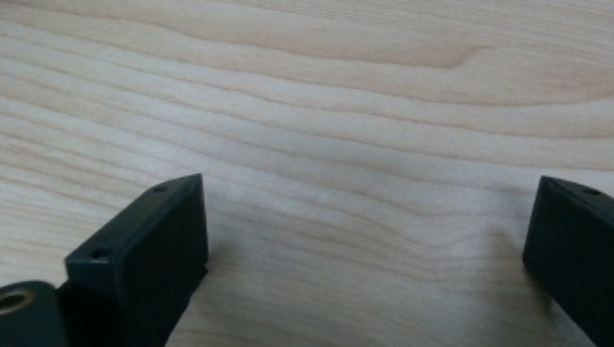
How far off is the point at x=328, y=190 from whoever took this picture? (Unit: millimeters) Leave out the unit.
110
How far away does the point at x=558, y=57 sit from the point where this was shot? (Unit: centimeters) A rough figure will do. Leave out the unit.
13
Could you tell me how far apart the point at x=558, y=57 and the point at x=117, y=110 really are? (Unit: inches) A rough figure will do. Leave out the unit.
6
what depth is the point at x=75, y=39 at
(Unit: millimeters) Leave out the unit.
144
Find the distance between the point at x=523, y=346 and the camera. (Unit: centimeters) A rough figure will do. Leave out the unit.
9
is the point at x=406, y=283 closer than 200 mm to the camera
Yes.
